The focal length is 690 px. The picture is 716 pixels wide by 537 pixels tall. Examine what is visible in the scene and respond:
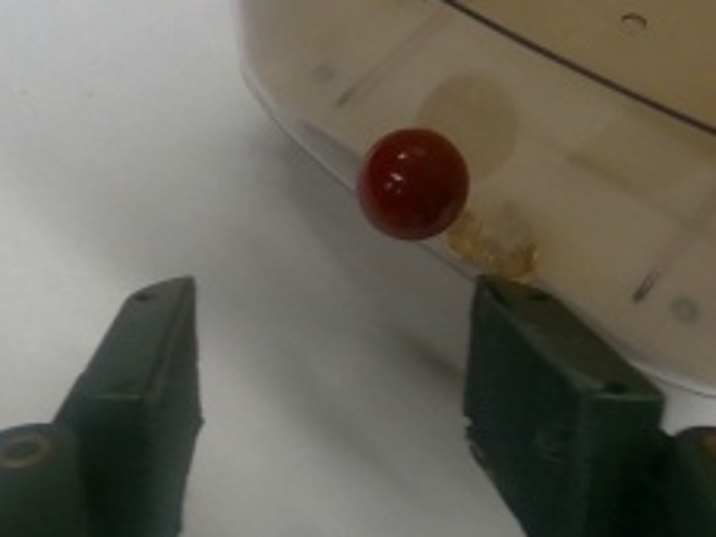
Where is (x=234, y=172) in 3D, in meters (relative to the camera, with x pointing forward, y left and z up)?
(0.175, 0.032, 0.025)

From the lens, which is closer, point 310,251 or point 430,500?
point 430,500

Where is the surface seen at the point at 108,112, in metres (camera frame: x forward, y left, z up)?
(0.183, 0.069, 0.043)

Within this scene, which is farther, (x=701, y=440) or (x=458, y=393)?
(x=458, y=393)

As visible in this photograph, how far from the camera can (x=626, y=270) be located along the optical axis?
0.478 feet

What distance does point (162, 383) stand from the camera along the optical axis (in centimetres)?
7.4

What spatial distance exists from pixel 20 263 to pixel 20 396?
35mm

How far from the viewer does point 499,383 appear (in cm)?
9.3

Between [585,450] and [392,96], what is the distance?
0.106 meters

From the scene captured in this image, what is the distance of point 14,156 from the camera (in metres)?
0.175

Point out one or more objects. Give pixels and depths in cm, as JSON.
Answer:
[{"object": "glossy red round knob", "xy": [414, 184], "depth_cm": 10.6}]

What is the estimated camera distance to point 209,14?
20.1cm

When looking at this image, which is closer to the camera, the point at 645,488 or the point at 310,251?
the point at 645,488

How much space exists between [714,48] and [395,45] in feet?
0.253

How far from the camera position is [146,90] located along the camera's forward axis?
7.37 inches

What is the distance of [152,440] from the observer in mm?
70

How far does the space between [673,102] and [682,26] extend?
25 millimetres

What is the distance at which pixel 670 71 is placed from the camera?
0.564ft
